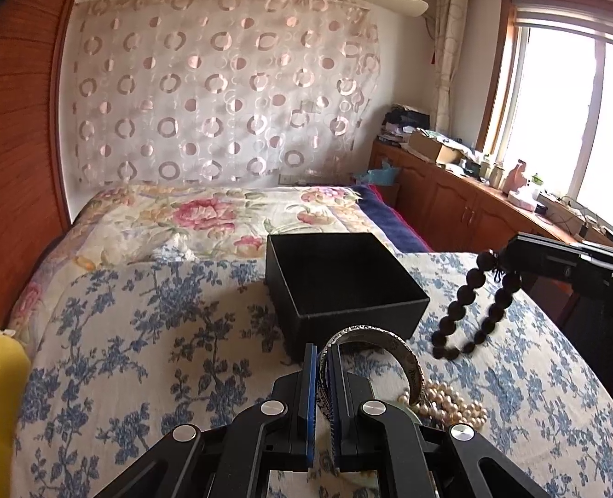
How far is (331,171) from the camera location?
218.6 centimetres

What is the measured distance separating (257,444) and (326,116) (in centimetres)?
221.5

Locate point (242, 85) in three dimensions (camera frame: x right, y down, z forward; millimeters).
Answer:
(-453, -1150, 1713)

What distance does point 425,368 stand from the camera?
23.8 centimetres

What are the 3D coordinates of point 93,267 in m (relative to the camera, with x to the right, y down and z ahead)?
(-0.630, 0.032, 0.661)

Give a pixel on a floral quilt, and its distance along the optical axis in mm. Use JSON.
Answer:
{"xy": [212, 217], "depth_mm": 1102}

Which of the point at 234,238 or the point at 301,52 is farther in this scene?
the point at 301,52

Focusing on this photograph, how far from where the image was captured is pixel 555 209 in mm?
1143

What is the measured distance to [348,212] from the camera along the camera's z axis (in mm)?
1310

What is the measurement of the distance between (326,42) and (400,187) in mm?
1242

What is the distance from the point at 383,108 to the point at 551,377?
2.314 m

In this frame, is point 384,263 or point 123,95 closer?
point 384,263

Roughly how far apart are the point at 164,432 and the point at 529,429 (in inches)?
12.88

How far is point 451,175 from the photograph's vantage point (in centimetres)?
151.5

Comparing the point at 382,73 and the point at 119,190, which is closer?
the point at 119,190

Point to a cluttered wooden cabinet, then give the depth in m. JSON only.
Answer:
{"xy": [469, 199], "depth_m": 1.397}

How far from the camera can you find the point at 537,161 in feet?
4.366

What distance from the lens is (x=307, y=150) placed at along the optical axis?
6.868 feet

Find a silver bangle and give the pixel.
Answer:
[396, 351]

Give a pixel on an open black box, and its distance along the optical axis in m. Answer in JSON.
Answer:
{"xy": [345, 281], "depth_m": 0.336}

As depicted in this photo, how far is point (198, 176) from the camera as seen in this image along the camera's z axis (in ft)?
6.391
